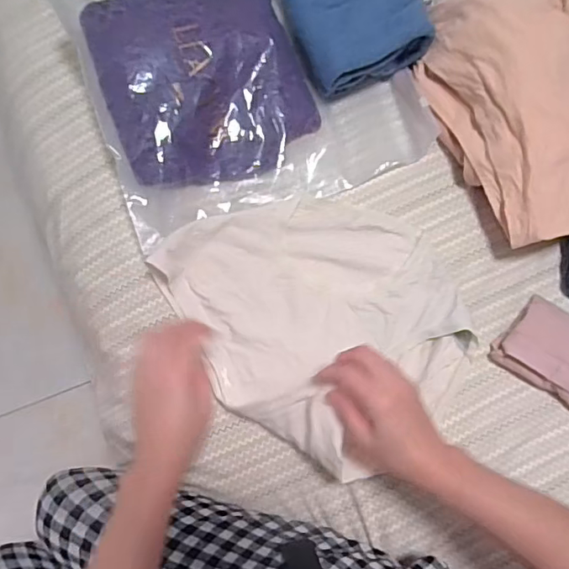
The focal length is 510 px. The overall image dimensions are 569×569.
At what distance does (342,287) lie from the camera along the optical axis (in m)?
0.597

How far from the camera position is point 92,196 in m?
0.633

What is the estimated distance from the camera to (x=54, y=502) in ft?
1.731

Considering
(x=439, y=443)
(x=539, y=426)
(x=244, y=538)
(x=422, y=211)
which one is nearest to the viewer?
(x=439, y=443)

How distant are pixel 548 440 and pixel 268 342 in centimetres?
33.9

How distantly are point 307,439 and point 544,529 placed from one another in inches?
9.04

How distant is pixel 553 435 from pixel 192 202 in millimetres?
489

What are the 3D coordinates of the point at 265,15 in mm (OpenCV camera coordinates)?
(-20, -301, 626)

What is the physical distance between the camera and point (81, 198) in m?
0.636

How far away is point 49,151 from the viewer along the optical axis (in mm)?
649

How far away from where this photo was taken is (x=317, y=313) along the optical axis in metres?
0.588

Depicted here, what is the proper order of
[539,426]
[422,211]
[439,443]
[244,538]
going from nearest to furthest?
[439,443] < [244,538] < [539,426] < [422,211]

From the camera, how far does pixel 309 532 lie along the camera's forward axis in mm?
526

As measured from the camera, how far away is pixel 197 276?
0.592m

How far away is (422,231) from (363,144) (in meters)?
0.130

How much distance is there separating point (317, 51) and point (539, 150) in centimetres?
26.6

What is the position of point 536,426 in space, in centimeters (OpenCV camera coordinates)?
(29.0, 16.4, 56.1)

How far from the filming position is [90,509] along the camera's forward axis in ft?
1.696

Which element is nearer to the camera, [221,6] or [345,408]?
[345,408]

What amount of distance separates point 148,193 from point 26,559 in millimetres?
419

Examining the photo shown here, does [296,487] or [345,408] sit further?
[296,487]

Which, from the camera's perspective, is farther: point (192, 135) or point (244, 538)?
point (192, 135)

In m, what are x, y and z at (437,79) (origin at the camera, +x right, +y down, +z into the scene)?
(0.183, -0.240, 0.633)
